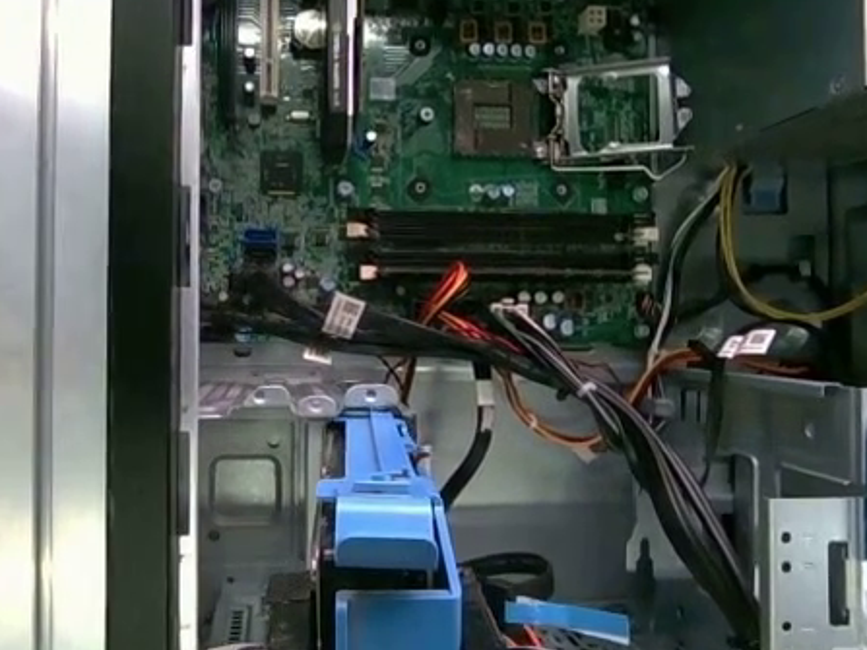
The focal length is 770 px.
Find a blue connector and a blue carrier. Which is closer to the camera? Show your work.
Blue connector: pixel (565, 616), depth ≈ 21.6 cm
Blue carrier: pixel (381, 530), depth ≈ 12.7 cm
Comparison: 12.7 < 21.6
Closer to the camera: blue carrier
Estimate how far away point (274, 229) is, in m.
0.39
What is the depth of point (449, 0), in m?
0.40
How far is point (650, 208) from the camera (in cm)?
40.6
